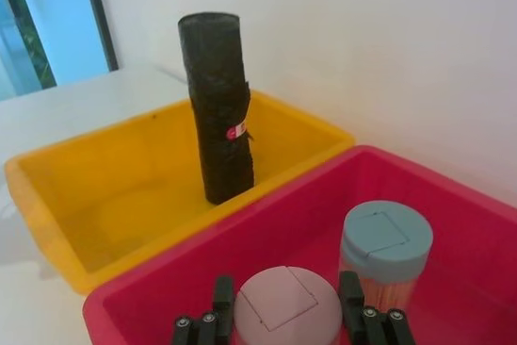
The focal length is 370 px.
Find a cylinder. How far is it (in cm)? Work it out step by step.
Position in the image: (218, 109)
Edges: (193, 111), (249, 102)
Size in the image = √((249 − 193)² + (111 − 102)²) = 57 px
Real size ≈ 4.6 cm
Distance from the camera = focal length × real size ÷ size in the image = 370 × 4.6 ÷ 57 = 29.9 cm
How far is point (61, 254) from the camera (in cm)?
22.2
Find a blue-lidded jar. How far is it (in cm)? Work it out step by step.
Position in the image: (384, 246)
Edges: (341, 242), (424, 266)
Size in the image = √((424 − 341)² + (266 − 242)²) = 86 px
Real size ≈ 4.7 cm
Distance from the camera = focal length × real size ÷ size in the image = 370 × 4.7 ÷ 86 = 20.2 cm
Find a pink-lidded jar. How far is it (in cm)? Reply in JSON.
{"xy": [285, 321], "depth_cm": 16.2}
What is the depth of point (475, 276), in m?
0.273
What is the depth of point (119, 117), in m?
0.516
